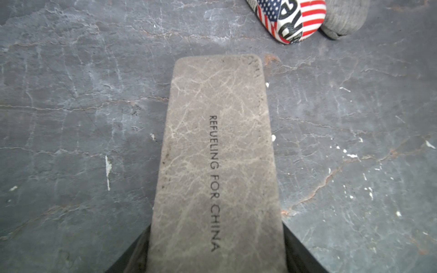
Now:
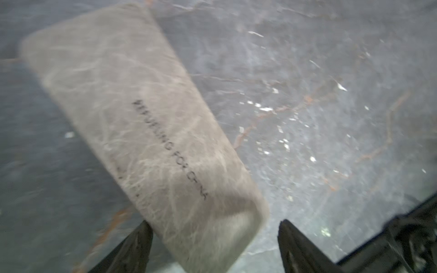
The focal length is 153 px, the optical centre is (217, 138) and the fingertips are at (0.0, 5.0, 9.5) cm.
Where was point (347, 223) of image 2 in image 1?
out of view
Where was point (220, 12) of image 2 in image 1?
[317, 71]
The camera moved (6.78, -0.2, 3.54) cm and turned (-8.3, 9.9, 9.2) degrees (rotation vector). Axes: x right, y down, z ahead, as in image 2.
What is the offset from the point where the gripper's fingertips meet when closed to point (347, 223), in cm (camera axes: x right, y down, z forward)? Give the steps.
Match in image 1: out of view, so can't triangulate
Depth by eye ≈ 18.5 cm
Right of the camera ≈ 15.9 cm
Down from the camera ≈ 9.7 cm
Offset = (right, down, depth) − fingertips = (15.9, 9.7, 18.5) − (0.0, 5.0, 9.5) = (15.9, 4.7, 9.0) cm
Between the fingers? no
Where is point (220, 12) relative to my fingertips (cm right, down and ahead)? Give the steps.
Match in image 1: (317, 71)
Lens distortion: small
Without the rotation = (317, 71) rotated by (8.3, -9.9, -9.2) degrees = (276, 37)
Disparity in x = 276 − 220 = 56 px
Pixels from centre = 276 − 217 = 59 px
Depth = (focal length × move right − pixels from centre × move ahead) ÷ disparity = (153 × 6.78 − 59 × 3.54) ÷ 56 = (1037.34 − 208.86) ÷ 56 = 828.48 ÷ 56 = 14.8 cm
Right of the camera ≈ 0.4 cm
Down from the camera ≈ -11.4 cm
Offset = (right, down, depth) − fingertips = (0.4, -11.4, 14.8) − (0.0, 5.0, 9.5) = (0.4, -16.4, 5.3) cm
Between the fingers? no
